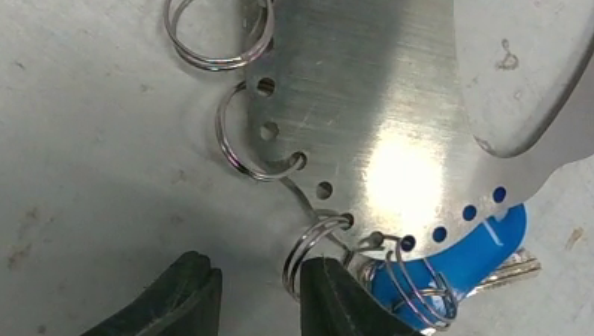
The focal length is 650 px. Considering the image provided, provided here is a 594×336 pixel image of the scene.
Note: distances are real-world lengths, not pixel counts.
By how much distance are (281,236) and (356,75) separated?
1.67 inches

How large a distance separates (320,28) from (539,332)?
0.361ft

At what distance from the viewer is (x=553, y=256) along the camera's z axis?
18.6cm

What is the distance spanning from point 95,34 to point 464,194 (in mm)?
99

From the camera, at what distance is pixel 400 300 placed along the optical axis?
0.166 meters

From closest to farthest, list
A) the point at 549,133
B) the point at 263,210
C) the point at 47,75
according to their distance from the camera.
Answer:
the point at 47,75
the point at 263,210
the point at 549,133

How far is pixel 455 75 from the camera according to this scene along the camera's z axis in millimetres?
164

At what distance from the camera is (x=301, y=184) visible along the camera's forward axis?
15.6 centimetres

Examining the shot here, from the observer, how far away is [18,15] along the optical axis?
0.423ft

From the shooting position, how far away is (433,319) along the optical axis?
0.554 feet

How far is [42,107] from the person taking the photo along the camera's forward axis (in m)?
0.134

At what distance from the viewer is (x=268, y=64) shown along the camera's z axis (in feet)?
0.485

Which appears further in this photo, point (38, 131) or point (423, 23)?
point (423, 23)

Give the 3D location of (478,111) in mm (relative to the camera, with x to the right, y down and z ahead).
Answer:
(46, -15, 169)

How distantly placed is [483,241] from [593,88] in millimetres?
51

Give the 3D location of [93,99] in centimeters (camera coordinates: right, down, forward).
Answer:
(-4.3, -1.5, 13.7)

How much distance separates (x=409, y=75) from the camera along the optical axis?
15.9 centimetres

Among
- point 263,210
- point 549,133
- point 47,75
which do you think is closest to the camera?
point 47,75

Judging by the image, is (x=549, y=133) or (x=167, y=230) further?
(x=549, y=133)

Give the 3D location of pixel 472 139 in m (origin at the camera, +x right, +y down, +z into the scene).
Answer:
(0.045, -0.007, 0.168)

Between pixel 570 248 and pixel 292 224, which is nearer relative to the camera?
pixel 292 224

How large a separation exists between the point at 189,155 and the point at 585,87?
0.107m
